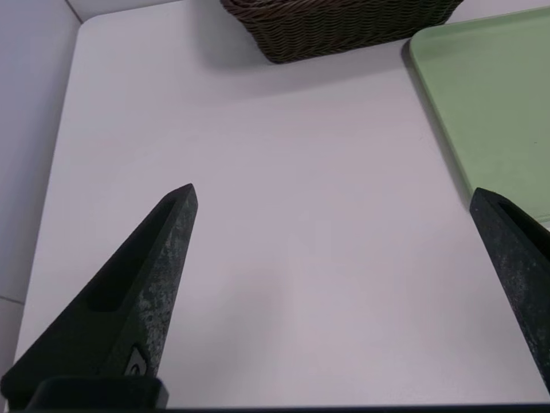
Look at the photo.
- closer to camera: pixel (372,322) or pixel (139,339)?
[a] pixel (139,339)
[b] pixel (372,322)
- a
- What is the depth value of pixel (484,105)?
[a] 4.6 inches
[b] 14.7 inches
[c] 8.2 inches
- b
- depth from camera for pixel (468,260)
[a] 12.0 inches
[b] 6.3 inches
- a
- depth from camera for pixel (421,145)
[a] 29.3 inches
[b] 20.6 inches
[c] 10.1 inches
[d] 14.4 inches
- d
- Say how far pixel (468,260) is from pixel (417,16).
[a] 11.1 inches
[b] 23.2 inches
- a
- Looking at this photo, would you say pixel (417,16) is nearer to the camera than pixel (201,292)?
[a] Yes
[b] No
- b
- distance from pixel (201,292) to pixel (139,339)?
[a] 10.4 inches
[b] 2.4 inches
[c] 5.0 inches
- a
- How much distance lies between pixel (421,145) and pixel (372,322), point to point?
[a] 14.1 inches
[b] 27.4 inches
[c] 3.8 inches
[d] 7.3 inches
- d
